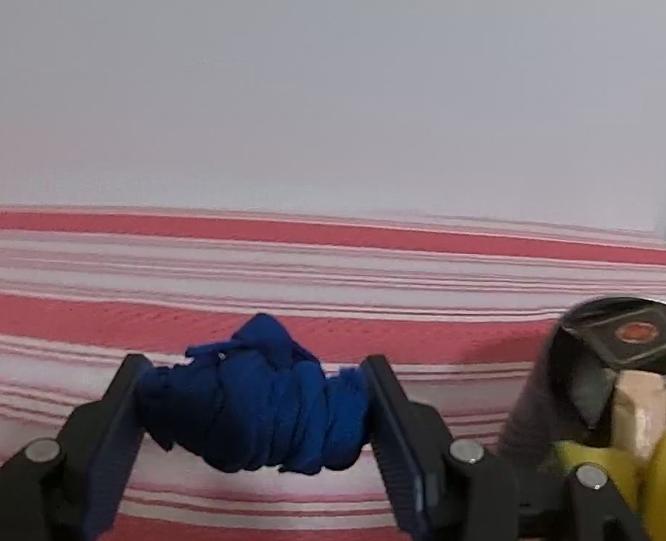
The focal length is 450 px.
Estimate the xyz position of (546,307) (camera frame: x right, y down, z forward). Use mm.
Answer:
(207, 37, 398)

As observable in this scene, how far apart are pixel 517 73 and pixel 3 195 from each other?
63.6 centimetres

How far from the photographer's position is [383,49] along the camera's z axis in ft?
1.391

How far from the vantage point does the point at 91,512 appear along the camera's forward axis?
6.4cm

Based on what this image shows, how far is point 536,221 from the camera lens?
576 millimetres

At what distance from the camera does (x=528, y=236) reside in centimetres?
53.4

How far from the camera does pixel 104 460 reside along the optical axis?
7.4 cm

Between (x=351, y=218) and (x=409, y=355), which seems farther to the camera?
(x=351, y=218)

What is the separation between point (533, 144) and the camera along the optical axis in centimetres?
51.4

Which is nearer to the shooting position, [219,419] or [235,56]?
[219,419]

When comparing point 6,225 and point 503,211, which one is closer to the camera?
point 6,225

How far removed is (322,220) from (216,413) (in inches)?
15.80

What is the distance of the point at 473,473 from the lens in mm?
76

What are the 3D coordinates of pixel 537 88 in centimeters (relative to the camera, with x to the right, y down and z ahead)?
(25.9, -21.4, 47.7)

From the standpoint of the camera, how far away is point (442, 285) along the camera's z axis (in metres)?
0.405

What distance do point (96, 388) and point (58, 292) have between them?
119mm

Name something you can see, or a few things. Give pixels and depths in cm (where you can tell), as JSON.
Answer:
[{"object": "bundled blue cloth", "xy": [260, 410], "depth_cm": 9.9}, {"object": "red-and-white striped tablecloth", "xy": [48, 307], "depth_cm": 29.9}, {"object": "bowl", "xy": [560, 344]}, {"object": "red emblem", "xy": [634, 337], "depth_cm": 26.2}]

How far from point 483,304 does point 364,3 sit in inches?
12.28
